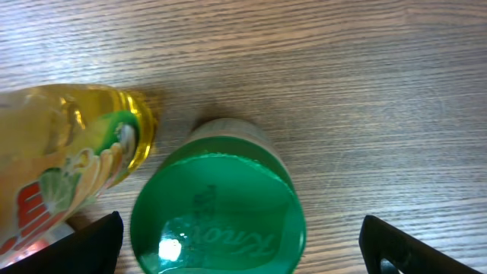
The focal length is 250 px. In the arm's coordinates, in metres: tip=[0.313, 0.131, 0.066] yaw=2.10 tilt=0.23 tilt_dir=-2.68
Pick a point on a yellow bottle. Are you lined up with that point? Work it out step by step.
Yellow bottle: at (78, 128)
Going straight down, the gripper lands at: (240, 227)
Gap right in the image ≈ -0.061 m
Gap up in the image ≈ 0.037 m
Image right, in the arm's axes = (cos(yaw), sin(yaw)) = (cos(2.10), sin(2.10)) = (-0.505, 0.863)
Image up, in the arm's axes = (-sin(yaw), cos(yaw)) = (-0.863, -0.505)
Move = gap right × image right + gap up × image up = -0.061 × (-0.505, 0.863) + 0.037 × (-0.863, -0.505) = (-0.001, -0.071) m
Goal = tip + move = (0.313, 0.131) + (-0.001, -0.071) = (0.312, 0.060) m
Distance to move = √((-0.001)² + (-0.071)²) = 0.071 m
Lined up (within 0.02 m)? 0.071 ≥ 0.02, so no
